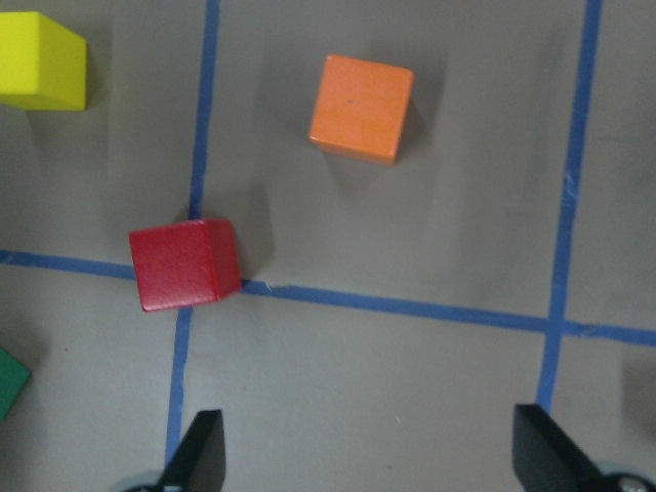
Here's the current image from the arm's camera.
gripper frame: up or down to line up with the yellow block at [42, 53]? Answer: In the end effector's frame, the vertical direction toward the yellow block at [42, 53] is up.
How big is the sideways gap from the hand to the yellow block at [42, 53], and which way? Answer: Seen from the wrist camera, the yellow block at [42, 53] is offset from the fingertips by 18.6cm left.
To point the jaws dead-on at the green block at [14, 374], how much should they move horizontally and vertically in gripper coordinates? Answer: In the gripper's frame, pointing the fingers straight at the green block at [14, 374] calls for a shift of 23.8cm left and 5.4cm down.
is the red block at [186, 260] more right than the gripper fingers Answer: No
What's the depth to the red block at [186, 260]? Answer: Looking through the camera, the red block at [186, 260] is about 27.9cm away.
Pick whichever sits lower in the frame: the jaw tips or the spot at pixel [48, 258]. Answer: The jaw tips are lower in the frame.
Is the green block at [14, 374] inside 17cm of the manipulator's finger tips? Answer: No
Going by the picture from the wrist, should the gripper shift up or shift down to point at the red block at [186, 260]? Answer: Judging by the wrist camera, the tool tip reaches alignment with the red block at [186, 260] by moving up.
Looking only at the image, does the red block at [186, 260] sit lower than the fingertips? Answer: No.
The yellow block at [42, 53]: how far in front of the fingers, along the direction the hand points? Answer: The axial distance from the jaws to the yellow block at [42, 53] is 14.3cm.
